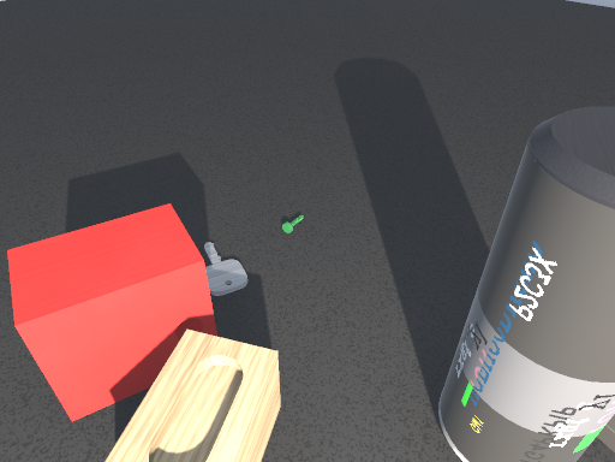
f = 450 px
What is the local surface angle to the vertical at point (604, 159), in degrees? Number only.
90

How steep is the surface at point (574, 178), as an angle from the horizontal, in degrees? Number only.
46

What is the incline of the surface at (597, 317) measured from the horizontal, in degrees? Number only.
90

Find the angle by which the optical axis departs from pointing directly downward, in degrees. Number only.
51

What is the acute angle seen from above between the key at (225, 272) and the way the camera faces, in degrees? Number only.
27

